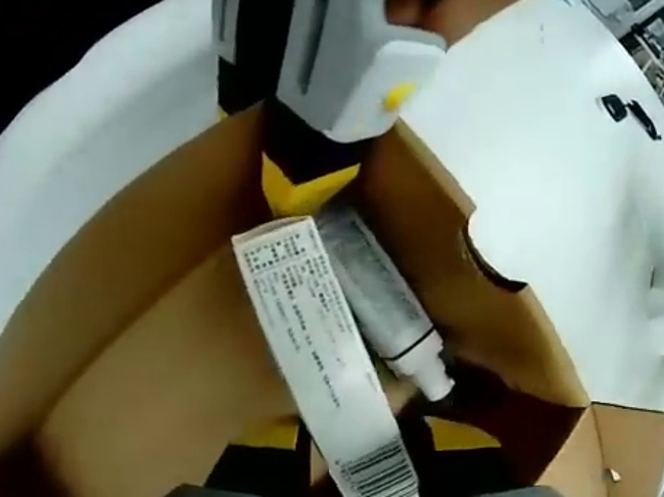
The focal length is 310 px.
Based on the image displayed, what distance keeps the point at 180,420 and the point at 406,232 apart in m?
0.151

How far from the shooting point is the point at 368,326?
0.448 ft

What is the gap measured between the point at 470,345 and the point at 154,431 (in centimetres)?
17.5

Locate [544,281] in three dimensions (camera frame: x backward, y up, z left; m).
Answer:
(-0.193, -0.021, -0.163)

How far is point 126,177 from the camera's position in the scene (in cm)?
15.7

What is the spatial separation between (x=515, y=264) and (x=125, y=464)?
0.958 ft

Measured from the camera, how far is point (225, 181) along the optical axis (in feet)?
0.341

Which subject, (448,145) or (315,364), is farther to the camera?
(448,145)

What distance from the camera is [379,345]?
0.137m

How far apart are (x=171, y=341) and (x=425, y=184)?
14.4cm

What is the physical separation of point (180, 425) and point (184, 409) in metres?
0.011

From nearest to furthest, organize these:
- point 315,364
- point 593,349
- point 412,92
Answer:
point 412,92 < point 315,364 < point 593,349

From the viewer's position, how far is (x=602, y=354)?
0.194 metres

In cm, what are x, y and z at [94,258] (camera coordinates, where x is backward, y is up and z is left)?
(-7.7, -0.1, 7.6)

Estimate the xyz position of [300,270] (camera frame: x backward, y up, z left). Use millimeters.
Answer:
(-97, -7, 10)

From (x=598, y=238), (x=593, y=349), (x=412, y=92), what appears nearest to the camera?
(x=412, y=92)

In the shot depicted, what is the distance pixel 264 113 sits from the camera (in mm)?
86

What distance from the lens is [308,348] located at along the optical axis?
9.2cm

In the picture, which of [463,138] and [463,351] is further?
[463,138]

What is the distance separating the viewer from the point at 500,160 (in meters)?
0.209

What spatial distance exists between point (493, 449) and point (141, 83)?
0.945ft

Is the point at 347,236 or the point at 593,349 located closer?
the point at 347,236

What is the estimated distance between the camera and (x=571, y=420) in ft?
0.254
